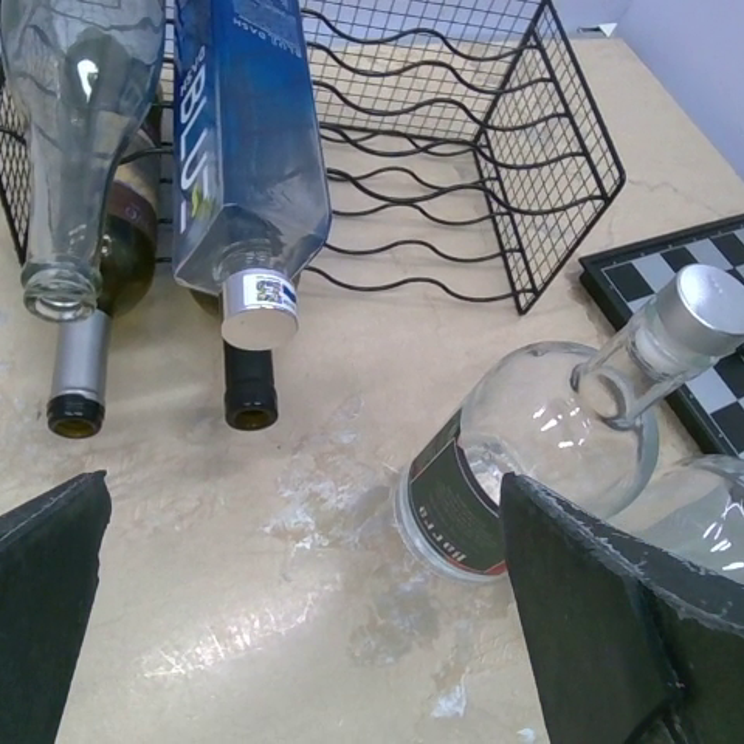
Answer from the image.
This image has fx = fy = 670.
Could you estimate how far the dark bottle at <124, 251> is from the camera? Report lengths in cm. Answer: 38.7 cm, roughly.
Along the tool's pointing axis, how far past the tip is the blue bottle at <253, 216>? Report lengths in cm. Answer: Roughly 16.5 cm ahead of the tips.
Lateral shift needed to align the end effector with the blue bottle at <253, 216>? Report lengths in cm. Answer: 2.9 cm left.
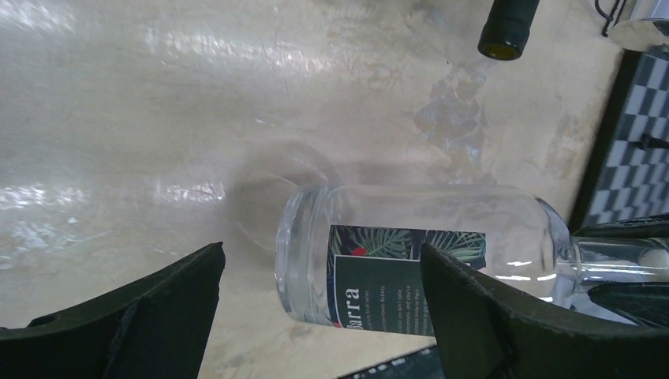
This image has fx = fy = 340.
Could you estimate how far the wine bottle is from the camera? Report lengths in cm. Answer: 18.1 cm, roughly.
Lateral shift needed to align the end effector with the wine bottle? Report lengths in cm. Answer: 1.7 cm right.
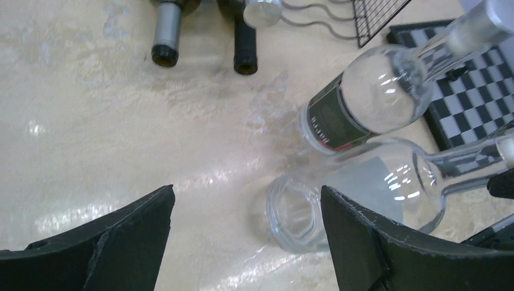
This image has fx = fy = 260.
Could you estimate how far the dark bottle at <168, 26> is from the camera? Report lengths in cm. Answer: 28.9 cm, roughly.
Lateral shift needed to align the end effector with the dark bottle at <168, 26>? Report lengths in cm. Answer: 9.4 cm left.
